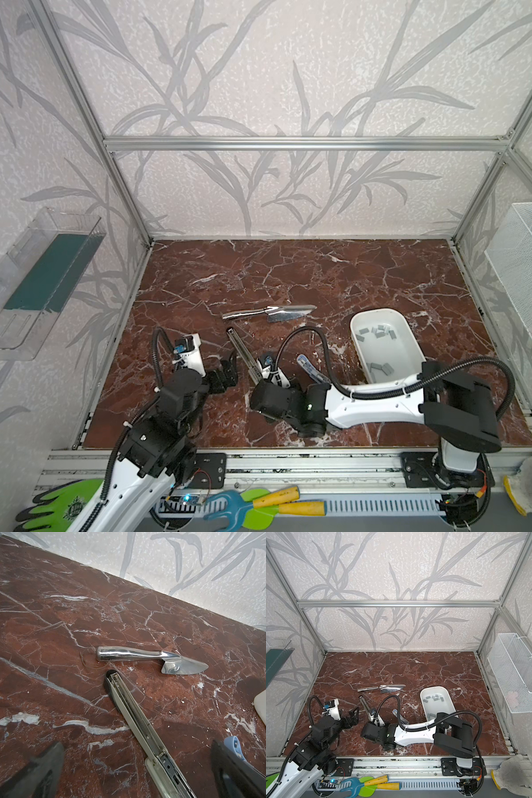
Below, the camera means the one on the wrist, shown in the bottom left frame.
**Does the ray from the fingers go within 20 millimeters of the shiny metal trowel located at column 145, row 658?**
no

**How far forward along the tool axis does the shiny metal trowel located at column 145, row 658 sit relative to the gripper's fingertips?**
219 millimeters or so.

